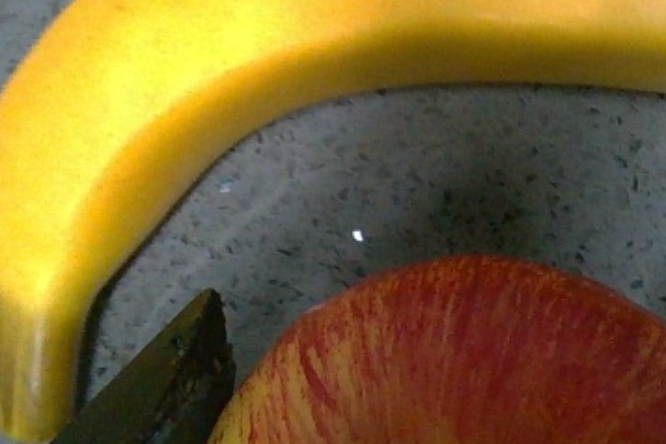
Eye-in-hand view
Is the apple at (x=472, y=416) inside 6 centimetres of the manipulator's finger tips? Yes.
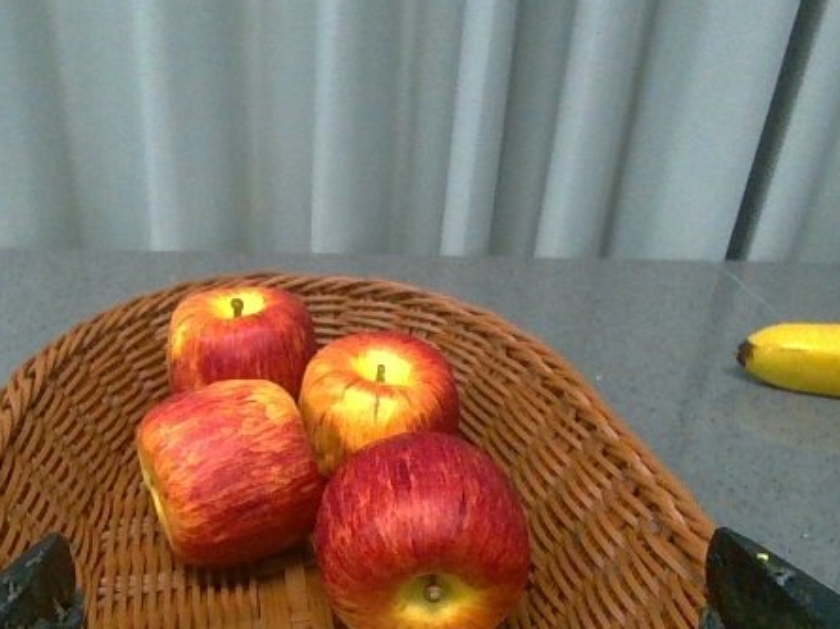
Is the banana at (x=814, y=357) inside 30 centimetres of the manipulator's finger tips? No.
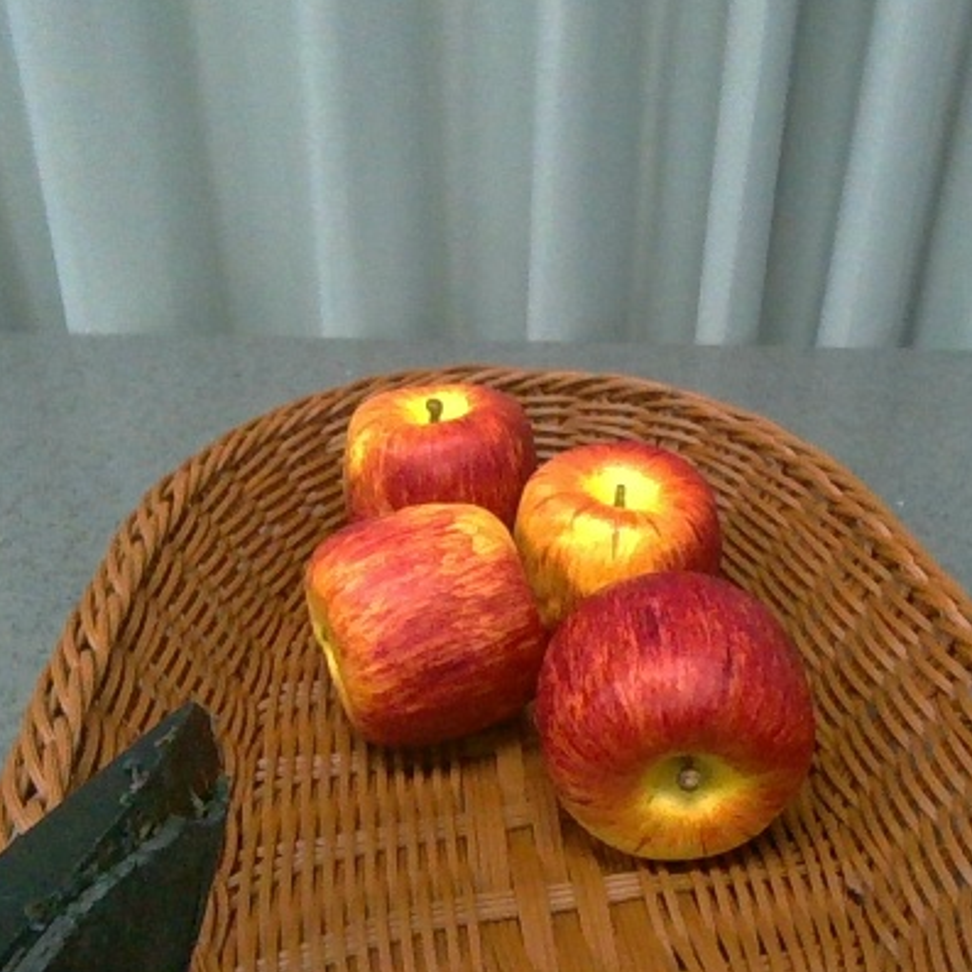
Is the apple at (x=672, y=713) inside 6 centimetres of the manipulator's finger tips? No.
